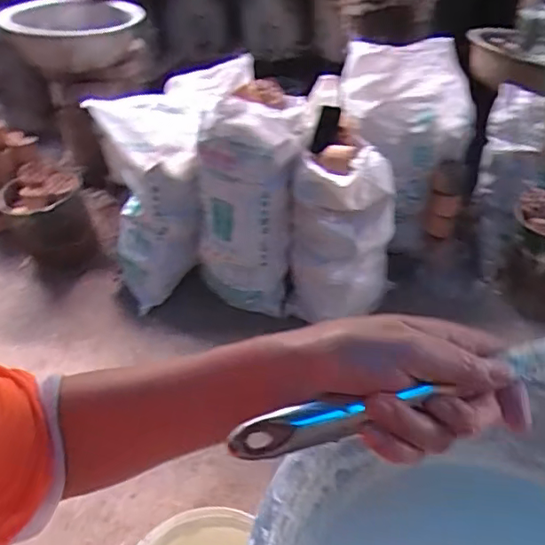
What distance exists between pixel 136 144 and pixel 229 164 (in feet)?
0.975

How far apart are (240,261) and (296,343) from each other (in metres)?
1.551

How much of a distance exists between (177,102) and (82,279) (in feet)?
2.652

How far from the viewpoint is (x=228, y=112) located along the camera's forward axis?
5.233 feet

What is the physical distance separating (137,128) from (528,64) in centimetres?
126.5

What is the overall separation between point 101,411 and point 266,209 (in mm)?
1406

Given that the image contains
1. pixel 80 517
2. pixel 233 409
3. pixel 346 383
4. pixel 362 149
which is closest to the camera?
pixel 346 383

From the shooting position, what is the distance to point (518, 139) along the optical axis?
1.909 metres

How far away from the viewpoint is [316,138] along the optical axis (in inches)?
68.37

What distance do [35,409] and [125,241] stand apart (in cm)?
173.7

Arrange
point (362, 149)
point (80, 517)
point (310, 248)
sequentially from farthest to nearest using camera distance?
1. point (310, 248)
2. point (362, 149)
3. point (80, 517)

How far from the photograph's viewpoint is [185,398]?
33.6cm

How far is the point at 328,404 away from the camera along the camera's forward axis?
0.940ft

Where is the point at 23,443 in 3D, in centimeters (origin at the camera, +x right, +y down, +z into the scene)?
(-15.4, 10.5, 35.0)

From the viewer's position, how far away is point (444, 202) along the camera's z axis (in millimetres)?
1905

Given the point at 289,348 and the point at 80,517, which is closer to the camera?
the point at 289,348

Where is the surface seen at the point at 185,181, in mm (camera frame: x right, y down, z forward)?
(-275, -286, 1783)

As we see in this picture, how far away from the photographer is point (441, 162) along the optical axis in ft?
6.190

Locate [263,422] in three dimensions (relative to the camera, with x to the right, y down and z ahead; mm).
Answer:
(-5, 76, 286)

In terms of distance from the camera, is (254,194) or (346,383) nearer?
(346,383)

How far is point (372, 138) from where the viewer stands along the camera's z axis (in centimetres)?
192.7

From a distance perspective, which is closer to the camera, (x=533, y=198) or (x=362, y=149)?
(x=362, y=149)

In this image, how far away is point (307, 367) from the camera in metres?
0.298
